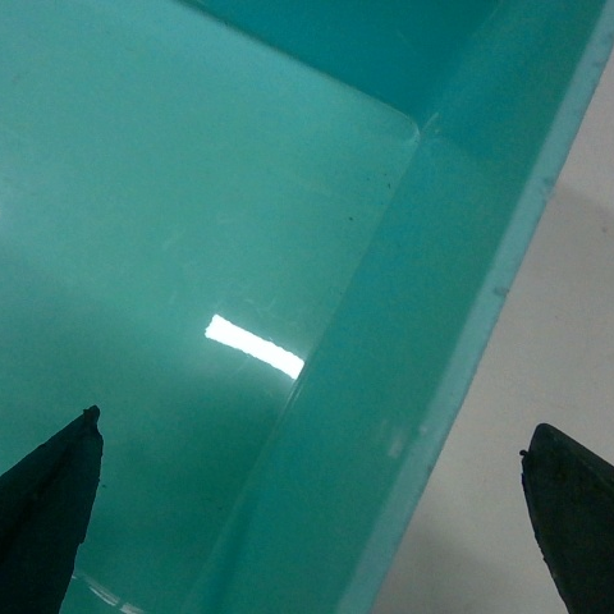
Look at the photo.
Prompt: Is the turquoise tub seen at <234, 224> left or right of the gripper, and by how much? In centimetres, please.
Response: Left 2.1 cm.

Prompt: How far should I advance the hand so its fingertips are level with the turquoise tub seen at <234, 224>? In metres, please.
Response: 0.090 m.

